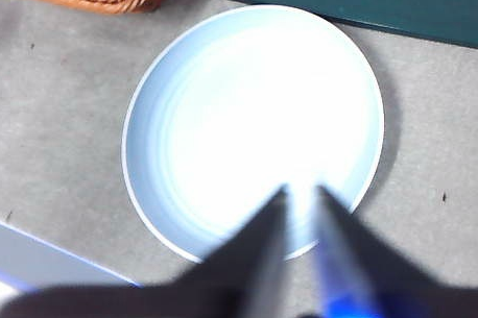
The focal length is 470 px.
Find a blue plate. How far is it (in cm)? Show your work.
Pixel: (254, 126)
Endpoints: (123, 135), (384, 129)
Span in pixels = √((384 − 123)² + (135 − 129)²) = 261 px
Real span ≈ 19.6 cm
Depth = focal length × real span / span in pixels = 470 × 19.6 / 261 = 35.3 cm
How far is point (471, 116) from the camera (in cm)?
33.4
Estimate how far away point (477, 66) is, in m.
0.34
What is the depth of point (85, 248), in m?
0.37
